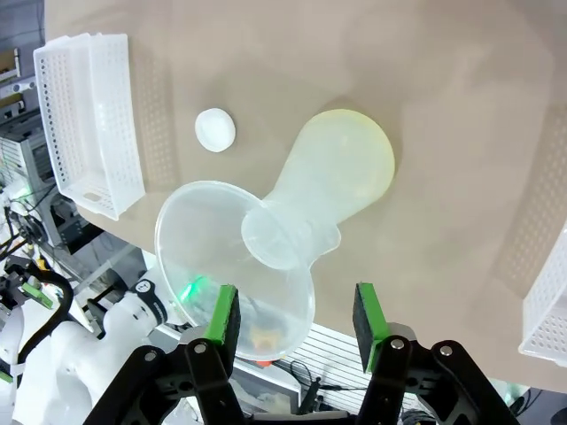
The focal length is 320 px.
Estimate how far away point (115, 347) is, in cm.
57.7
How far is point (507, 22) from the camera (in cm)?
19.1
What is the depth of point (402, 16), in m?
0.234
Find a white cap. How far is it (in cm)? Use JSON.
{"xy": [215, 128], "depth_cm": 37.5}
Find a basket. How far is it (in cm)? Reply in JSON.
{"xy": [81, 70], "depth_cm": 44.5}
